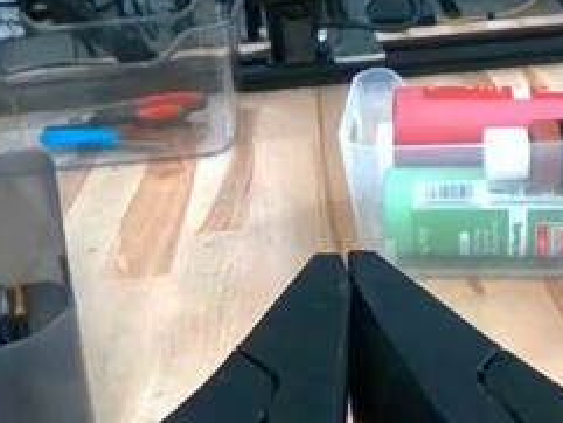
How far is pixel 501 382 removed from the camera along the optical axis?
6.9 centimetres

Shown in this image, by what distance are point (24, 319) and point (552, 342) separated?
0.910ft

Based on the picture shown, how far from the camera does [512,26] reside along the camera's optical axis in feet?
2.680

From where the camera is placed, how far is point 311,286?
9.3 cm

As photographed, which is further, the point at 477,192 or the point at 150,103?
the point at 150,103

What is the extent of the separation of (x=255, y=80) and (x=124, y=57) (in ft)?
0.461

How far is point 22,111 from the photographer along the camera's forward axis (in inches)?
23.91

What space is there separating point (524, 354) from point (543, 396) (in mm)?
314

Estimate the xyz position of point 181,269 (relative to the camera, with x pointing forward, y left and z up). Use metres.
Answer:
(0.465, 0.061, -0.035)

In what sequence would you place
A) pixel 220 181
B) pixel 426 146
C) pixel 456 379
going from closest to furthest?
pixel 456 379 < pixel 426 146 < pixel 220 181

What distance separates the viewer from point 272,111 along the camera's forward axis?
698 mm

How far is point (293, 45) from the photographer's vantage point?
73.2cm

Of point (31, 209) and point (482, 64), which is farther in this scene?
point (482, 64)

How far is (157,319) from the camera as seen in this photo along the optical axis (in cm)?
42.1

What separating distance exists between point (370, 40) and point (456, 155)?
41.1cm

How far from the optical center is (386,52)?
0.766 m

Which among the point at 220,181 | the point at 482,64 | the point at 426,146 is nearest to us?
the point at 426,146

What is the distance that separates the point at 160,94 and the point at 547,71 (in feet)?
1.228

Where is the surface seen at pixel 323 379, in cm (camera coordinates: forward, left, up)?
(7.0, -0.4, -1.5)

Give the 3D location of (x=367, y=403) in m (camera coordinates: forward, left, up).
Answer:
(0.091, -0.010, -0.022)

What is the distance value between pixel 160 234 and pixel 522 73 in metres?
0.405

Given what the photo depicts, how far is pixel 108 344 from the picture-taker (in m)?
0.404

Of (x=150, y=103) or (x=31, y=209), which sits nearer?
(x=31, y=209)
